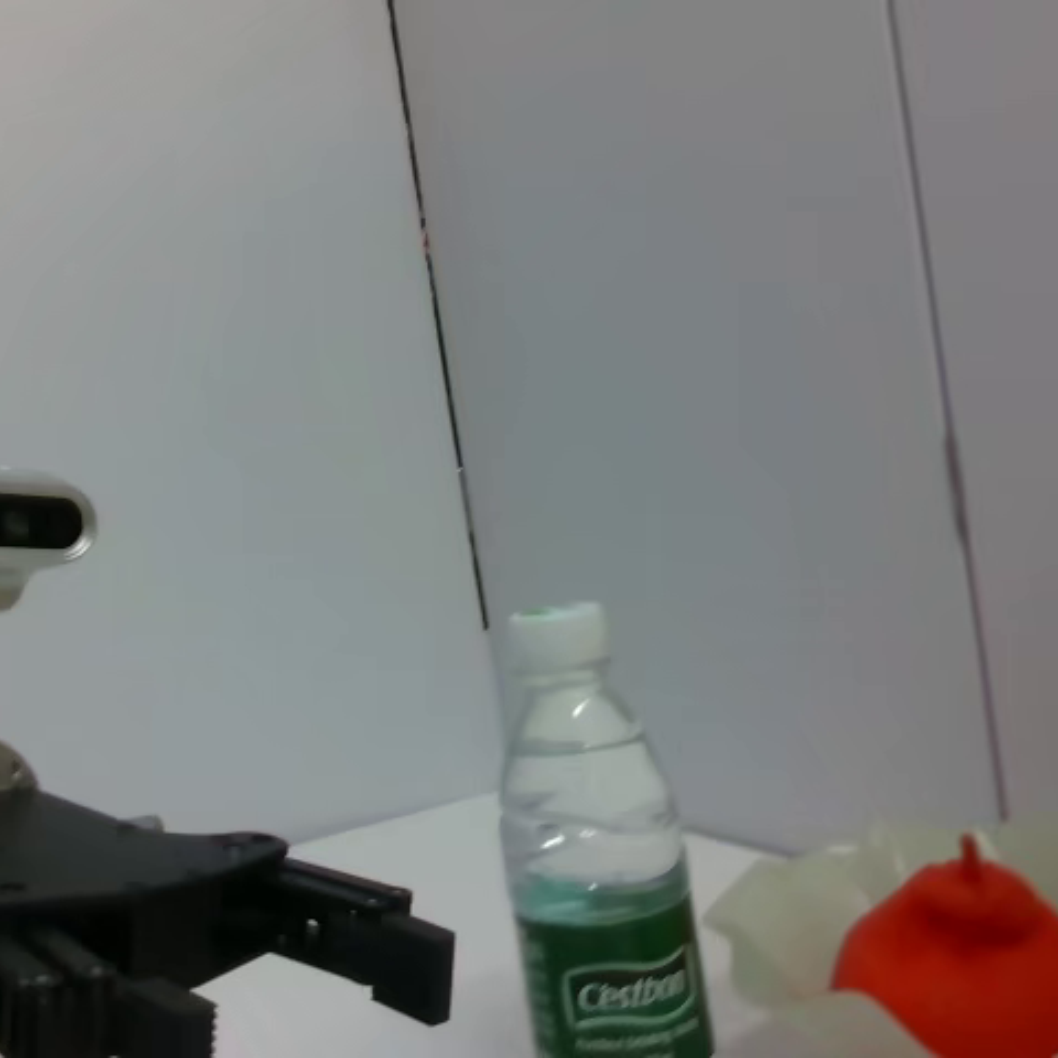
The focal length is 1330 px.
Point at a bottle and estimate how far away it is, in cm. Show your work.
Pixel: (602, 871)
Edges: (502, 851), (679, 824)
Size in pixels = sqrt((679 - 502)**2 + (851 - 824)**2) = 179 px
Real size ~ 5.7 cm
Distance = focal length * real size / size in pixels = 1330 * 5.7 / 179 = 42.4 cm
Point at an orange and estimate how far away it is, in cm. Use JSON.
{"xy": [959, 953], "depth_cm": 42.6}
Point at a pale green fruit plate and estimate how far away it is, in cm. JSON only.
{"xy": [803, 909], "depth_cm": 50.4}
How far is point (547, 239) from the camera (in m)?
0.796
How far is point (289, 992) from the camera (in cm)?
61.7
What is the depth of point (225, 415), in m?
0.857
